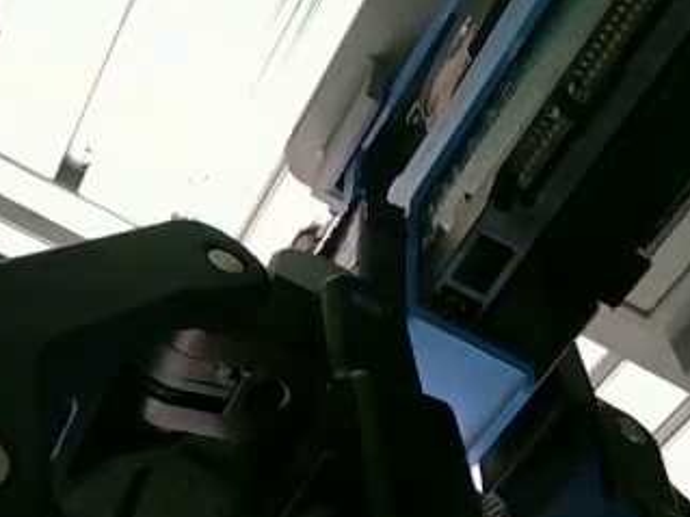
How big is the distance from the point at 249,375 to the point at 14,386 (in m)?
0.036

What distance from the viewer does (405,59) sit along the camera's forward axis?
10.22 inches

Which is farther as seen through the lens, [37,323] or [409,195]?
[409,195]

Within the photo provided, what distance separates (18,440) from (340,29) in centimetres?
21.6

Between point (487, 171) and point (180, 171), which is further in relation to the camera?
point (180, 171)

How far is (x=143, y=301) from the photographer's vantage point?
0.320ft

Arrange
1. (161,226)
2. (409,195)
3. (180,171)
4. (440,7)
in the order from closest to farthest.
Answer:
(161,226)
(409,195)
(440,7)
(180,171)

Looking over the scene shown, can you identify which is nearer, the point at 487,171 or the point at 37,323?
the point at 37,323

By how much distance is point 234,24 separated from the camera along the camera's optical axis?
0.893ft

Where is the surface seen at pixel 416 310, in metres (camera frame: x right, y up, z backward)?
(0.011, -0.008, -0.128)

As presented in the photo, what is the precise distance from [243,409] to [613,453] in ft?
0.172

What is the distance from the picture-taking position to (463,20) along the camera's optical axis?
203mm

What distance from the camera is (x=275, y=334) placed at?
113 mm

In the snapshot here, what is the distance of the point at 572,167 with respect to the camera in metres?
0.122

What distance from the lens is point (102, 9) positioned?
27.4 centimetres

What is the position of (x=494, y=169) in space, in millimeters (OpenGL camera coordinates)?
(22, 13, -129)

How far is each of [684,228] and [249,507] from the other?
0.705 feet

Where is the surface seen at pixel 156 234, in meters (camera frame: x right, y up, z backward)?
(-0.024, 0.003, -0.111)

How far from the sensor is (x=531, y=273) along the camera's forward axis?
12.8 centimetres

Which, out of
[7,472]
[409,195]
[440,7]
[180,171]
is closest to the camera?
[7,472]

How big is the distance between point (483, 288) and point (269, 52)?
0.166 metres

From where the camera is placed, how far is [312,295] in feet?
0.404

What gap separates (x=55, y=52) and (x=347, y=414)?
0.734 feet
